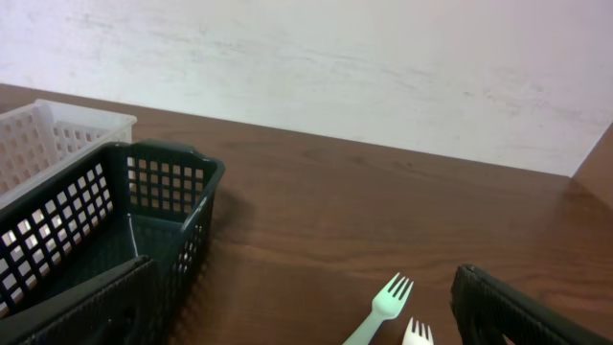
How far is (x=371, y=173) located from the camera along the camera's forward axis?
1.678ft

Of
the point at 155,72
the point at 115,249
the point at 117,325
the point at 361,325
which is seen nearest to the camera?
the point at 117,325

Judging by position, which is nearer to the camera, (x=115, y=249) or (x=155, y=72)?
(x=115, y=249)

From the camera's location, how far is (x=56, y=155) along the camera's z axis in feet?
1.238

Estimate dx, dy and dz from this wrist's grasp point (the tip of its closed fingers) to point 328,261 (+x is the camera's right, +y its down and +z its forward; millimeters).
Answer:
(26, 62, 239)

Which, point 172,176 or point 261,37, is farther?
point 261,37

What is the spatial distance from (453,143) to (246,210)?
42.7cm

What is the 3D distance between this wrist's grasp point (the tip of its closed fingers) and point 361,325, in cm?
21.0

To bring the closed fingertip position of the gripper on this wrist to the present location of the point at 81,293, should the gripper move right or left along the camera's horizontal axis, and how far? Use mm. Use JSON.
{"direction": "left", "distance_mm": 51}

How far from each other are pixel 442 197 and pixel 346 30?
0.308 meters

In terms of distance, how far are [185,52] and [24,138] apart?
282mm

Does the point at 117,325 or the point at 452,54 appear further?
the point at 452,54

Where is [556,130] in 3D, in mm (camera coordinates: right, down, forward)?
(469, -75, 570)

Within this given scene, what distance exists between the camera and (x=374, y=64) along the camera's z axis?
0.527 metres

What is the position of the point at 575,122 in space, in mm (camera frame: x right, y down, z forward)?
(494, -89, 560)

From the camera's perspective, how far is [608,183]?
21.62 inches

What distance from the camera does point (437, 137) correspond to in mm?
590

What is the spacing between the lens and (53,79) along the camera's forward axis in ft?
1.918

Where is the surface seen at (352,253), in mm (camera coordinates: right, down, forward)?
(55, 92, 349)

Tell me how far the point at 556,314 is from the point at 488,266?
0.350 meters

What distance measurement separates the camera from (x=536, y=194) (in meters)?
0.540

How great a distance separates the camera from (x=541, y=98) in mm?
541

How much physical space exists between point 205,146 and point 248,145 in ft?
0.234

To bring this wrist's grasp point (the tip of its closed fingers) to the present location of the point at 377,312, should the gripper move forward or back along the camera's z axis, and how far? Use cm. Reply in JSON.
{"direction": "forward", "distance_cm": 18.9}

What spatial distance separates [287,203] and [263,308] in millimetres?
157

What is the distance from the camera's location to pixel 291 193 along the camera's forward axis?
1.418 feet

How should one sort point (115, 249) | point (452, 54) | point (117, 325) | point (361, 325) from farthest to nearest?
point (452, 54)
point (115, 249)
point (361, 325)
point (117, 325)
